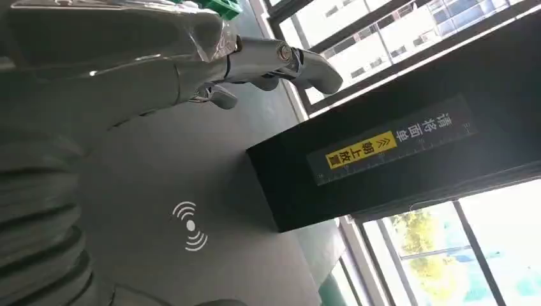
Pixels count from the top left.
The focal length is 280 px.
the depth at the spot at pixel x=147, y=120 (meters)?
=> ~0.339 meters
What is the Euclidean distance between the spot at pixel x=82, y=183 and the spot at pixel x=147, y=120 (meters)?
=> ~0.122 meters
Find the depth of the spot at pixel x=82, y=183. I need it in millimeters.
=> ~238 millimeters
